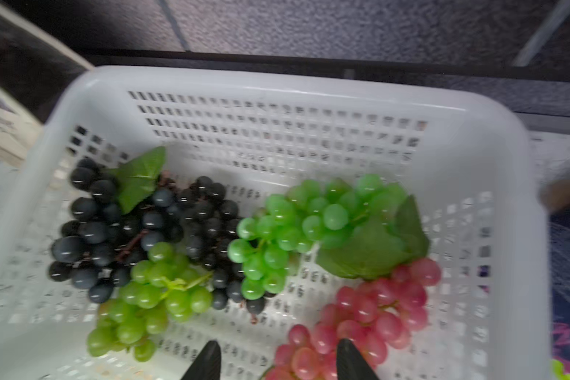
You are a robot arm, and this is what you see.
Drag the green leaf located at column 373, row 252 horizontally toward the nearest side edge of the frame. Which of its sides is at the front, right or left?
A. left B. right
B
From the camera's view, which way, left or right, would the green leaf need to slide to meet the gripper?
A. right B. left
B
